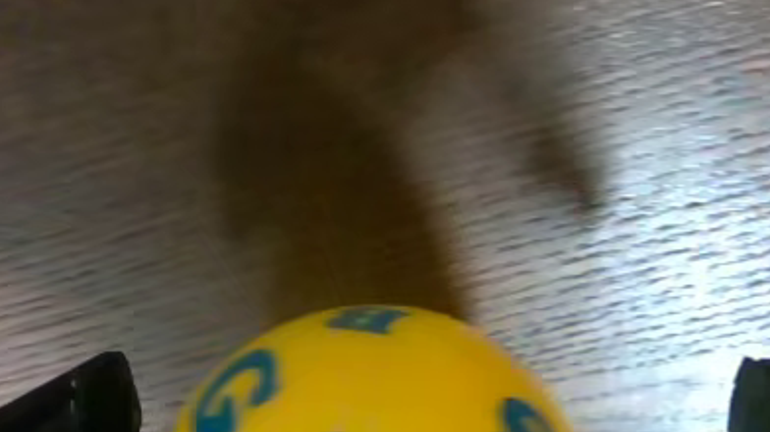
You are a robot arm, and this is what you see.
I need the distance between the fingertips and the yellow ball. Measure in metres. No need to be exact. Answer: 0.02
